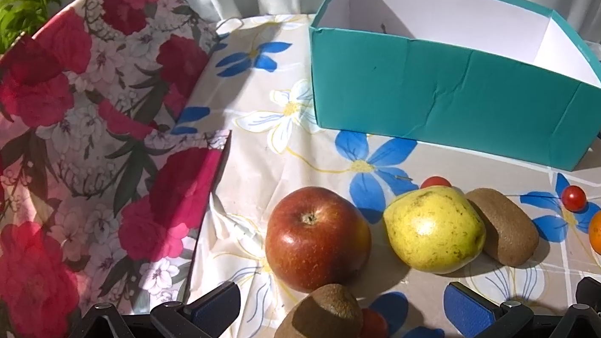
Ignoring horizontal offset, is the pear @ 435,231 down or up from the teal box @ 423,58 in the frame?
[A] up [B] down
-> B
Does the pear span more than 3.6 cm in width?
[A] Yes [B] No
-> A
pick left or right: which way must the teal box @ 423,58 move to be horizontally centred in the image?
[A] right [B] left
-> B
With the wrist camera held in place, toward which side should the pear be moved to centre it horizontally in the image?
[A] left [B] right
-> A
